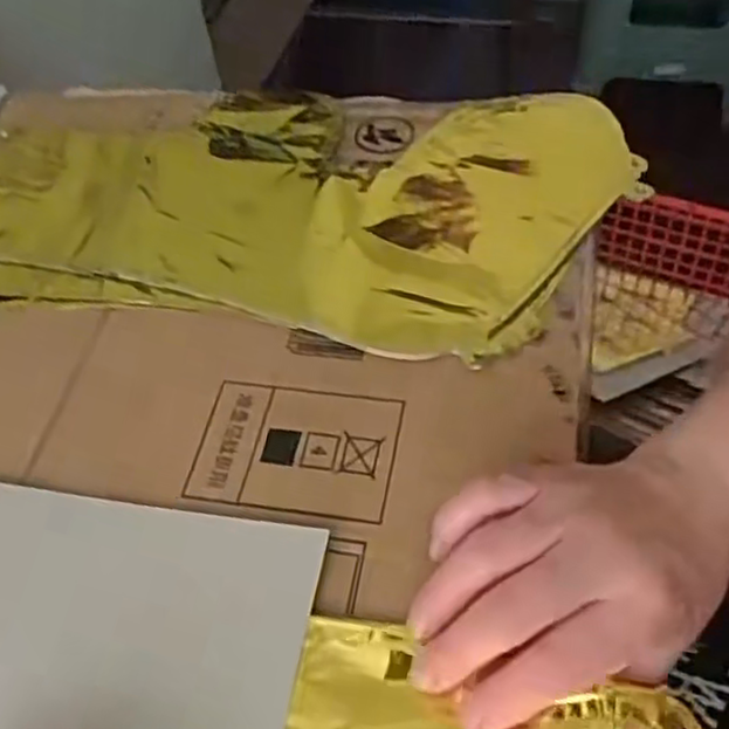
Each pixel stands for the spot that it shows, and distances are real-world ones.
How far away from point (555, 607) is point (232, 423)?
6.95 inches

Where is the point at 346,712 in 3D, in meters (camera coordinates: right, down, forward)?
(-0.006, 0.126, 0.293)

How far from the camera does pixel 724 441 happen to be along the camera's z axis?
312mm

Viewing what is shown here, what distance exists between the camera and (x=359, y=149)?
1.665 ft

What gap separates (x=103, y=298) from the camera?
44.0cm

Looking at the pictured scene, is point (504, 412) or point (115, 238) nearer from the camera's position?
point (504, 412)

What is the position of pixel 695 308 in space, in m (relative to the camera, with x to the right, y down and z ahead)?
(0.358, -0.061, 0.871)

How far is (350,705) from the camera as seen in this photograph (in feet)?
0.964

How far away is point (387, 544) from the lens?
1.107 ft

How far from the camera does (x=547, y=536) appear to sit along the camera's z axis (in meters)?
0.279

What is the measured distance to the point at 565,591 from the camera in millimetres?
272

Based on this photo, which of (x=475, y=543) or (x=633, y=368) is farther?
(x=633, y=368)

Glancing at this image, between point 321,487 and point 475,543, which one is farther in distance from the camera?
point 321,487

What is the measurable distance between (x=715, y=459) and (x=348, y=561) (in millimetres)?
151

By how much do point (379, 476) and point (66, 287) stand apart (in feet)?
0.702

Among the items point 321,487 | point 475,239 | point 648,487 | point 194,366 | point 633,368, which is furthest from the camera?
point 633,368

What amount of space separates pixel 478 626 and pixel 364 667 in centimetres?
5.1

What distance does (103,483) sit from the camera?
364 millimetres

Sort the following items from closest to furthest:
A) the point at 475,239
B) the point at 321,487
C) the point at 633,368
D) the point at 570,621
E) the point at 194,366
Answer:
the point at 570,621
the point at 321,487
the point at 194,366
the point at 475,239
the point at 633,368

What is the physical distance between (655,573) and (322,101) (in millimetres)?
388

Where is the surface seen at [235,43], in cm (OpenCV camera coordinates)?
(-12.3, -30.7, 78.1)

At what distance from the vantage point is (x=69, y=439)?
1.249 feet
